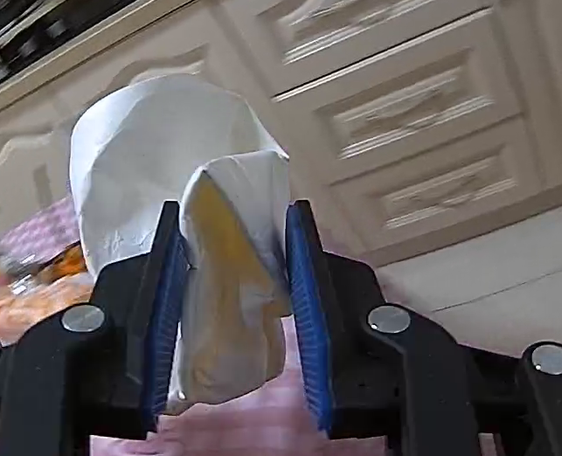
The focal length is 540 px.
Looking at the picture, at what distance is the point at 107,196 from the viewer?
138mm

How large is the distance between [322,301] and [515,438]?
0.040m

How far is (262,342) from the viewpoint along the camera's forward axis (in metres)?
0.123

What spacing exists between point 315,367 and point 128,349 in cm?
2.9

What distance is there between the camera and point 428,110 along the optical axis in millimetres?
928

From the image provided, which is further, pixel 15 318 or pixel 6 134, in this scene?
pixel 6 134

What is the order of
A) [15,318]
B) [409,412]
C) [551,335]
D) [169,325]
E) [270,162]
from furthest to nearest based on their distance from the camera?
[551,335] > [15,318] > [270,162] > [169,325] > [409,412]

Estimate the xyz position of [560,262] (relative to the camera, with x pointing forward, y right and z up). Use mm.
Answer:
(1014, 572, -103)

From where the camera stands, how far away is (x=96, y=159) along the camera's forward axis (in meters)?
0.138

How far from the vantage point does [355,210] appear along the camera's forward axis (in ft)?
3.690

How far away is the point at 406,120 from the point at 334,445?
756 mm

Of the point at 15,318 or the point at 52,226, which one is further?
the point at 52,226

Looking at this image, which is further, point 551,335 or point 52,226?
point 551,335

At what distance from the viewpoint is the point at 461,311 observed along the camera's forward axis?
108.7 cm

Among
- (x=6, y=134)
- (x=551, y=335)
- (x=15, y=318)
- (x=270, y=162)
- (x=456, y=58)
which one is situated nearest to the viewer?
(x=270, y=162)

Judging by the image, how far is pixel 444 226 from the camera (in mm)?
1140

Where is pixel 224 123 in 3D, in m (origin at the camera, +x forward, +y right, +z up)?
(0.144, -0.015, 0.028)

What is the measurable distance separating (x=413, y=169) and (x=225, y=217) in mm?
960

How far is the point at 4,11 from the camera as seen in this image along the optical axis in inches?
42.14

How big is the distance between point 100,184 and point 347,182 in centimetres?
95.2

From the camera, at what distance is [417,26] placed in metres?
0.813

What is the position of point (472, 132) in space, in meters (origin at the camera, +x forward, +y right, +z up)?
(0.955, 0.359, 0.163)

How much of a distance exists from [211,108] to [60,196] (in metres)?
1.174
